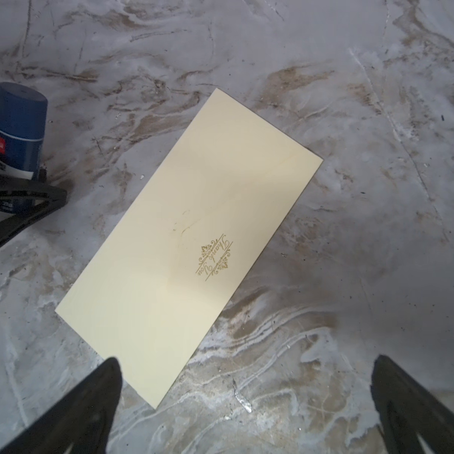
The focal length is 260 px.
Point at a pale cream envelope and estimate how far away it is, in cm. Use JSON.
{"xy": [145, 300], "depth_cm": 20.1}
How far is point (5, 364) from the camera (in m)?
0.205
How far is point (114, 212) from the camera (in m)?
0.215
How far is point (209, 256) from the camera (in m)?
0.202
